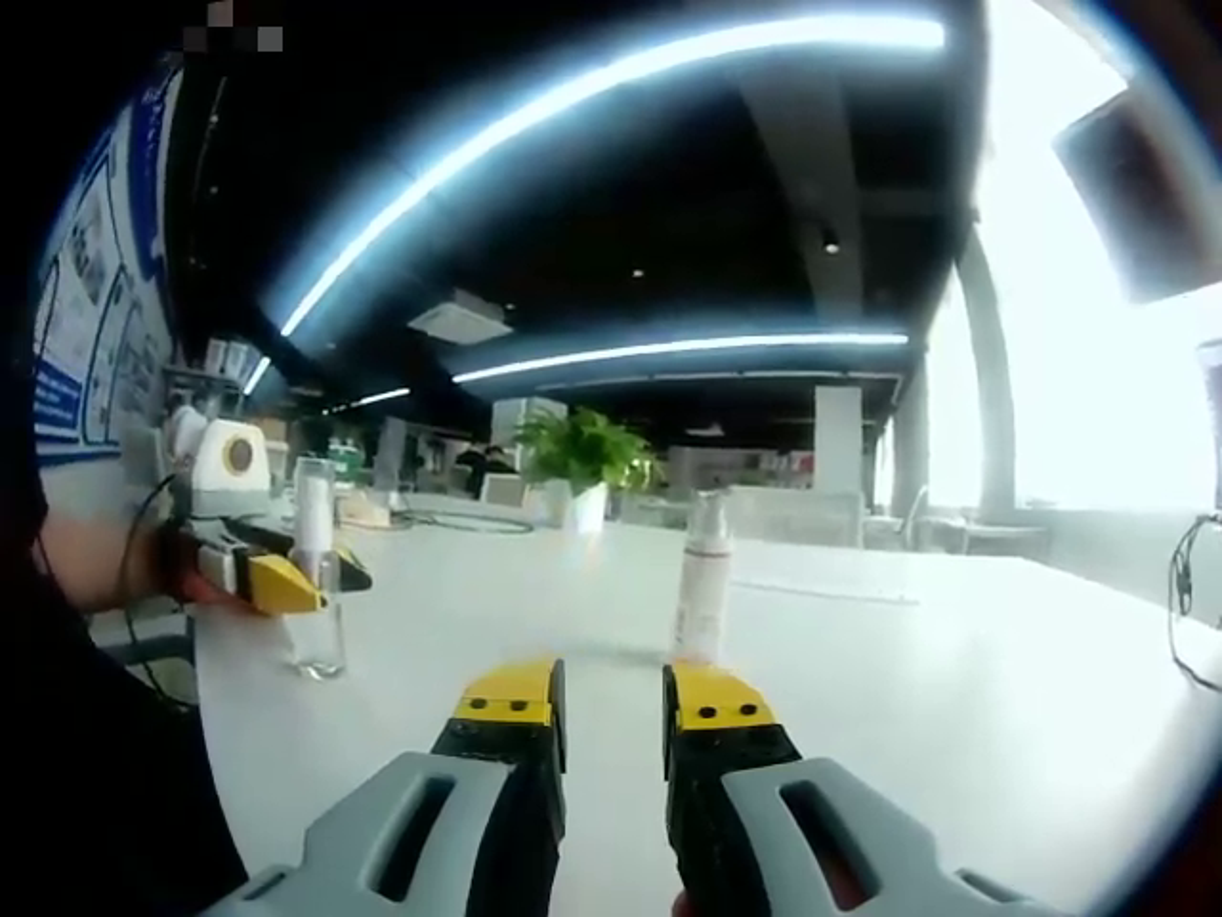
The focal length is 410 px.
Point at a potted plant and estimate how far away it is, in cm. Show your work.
Pixel: (579, 453)
Opposite edges: (529, 417), (606, 488)
Size in the image = sqrt((606 - 529)^2 + (488 - 417)^2) = 105 px
Physical size: about 27.0 cm
Depth = focal length * physical size / size in the image = 410 * 27.0 / 105 = 105.4 cm
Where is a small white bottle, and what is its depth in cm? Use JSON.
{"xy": [711, 545], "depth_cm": 26.5}
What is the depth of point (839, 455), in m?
4.901
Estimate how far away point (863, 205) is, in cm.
200.4
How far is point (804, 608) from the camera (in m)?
0.417
